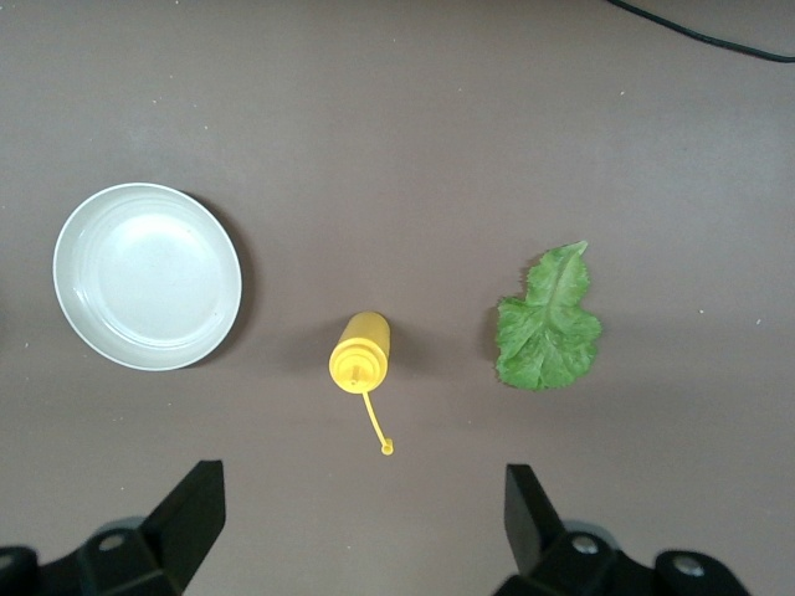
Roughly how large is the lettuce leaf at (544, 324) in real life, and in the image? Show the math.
True span ~ 13.8 cm
Edges: (534, 265), (555, 387)
Apparent span = sqrt((555 - 534)**2 + (387 - 265)**2) = 124 px
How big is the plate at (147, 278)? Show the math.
True span ~ 20.0 cm
Edges: (77, 207), (216, 346)
Apparent span = sqrt((216 - 77)**2 + (346 - 207)**2) = 197 px
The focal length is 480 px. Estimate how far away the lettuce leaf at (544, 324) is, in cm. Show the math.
Depth = focal length * true span / apparent span = 480 * 13.8 / 124 = 53.4 cm
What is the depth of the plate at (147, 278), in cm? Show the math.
Depth = focal length * true span / apparent span = 480 * 20.0 / 197 = 48.7 cm
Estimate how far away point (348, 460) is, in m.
0.558
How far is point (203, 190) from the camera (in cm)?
51.1
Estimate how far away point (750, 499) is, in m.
0.560
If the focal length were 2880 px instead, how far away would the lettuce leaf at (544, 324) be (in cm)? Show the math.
Depth = focal length * true span / apparent span = 2880 * 13.8 / 124 = 320.5 cm
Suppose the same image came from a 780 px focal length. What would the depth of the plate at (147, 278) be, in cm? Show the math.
Depth = focal length * true span / apparent span = 780 * 20.0 / 197 = 79.2 cm
